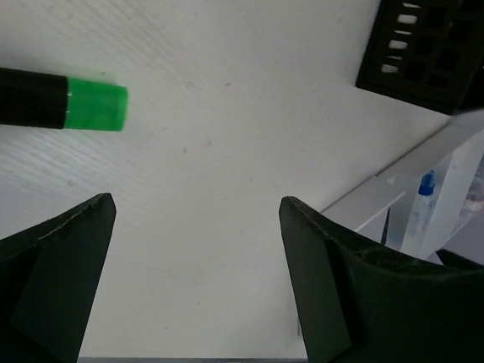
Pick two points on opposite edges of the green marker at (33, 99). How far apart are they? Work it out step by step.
Actual size ≈ 2.5 cm
Edge pixels: (31, 126), (36, 72)
Size in the image = √((36 − 31)² + (126 − 72)²) = 54 px
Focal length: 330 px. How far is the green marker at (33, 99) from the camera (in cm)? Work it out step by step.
Depth = focal length × actual size ÷ size in the image = 330 × 2.5 ÷ 54 = 15.3 cm
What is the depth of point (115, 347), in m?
0.29
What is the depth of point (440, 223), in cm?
62.6
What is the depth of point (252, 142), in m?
0.27
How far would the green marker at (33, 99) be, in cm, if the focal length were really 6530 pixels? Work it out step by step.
Depth = focal length × actual size ÷ size in the image = 6530 × 2.5 ÷ 54 = 302.3 cm
